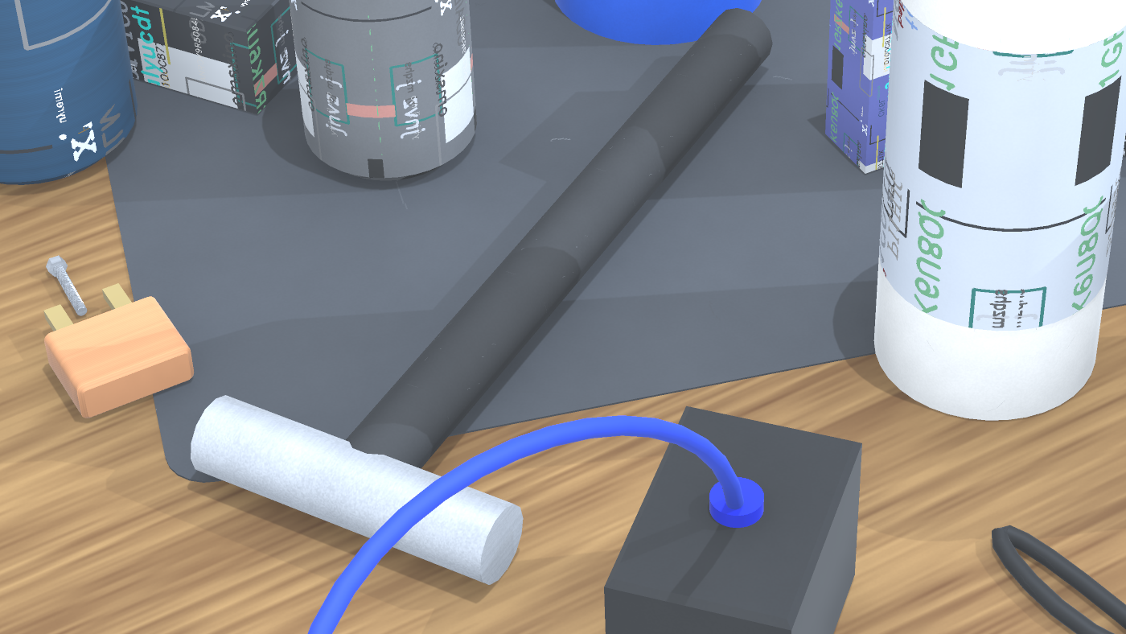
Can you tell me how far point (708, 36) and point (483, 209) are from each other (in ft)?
0.376

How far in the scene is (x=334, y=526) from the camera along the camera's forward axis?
2.882 feet

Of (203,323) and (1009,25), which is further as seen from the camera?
(203,323)

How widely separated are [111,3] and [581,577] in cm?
29.7

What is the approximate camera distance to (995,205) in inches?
33.29

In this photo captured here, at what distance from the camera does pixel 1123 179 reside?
39.38 inches

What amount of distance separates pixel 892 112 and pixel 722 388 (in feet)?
0.394

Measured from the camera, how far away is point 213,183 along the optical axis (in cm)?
101.6

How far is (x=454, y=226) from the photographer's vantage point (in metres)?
0.992

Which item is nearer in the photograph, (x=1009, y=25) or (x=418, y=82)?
(x=1009, y=25)

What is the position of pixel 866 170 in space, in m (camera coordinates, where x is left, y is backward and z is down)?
(-0.113, -1.006, -0.055)

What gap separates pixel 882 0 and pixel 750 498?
0.244 meters

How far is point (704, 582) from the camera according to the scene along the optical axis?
2.528 feet

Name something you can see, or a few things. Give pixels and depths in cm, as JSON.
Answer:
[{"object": "charger", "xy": [117, 353], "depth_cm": 92.1}, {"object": "bolt", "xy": [65, 282], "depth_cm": 96.8}]

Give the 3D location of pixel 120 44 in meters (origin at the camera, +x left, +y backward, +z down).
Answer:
(0.166, -1.011, -0.102)

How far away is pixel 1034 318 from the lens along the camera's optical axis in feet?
2.876

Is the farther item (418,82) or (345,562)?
(418,82)

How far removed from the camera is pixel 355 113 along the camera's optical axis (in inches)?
38.89
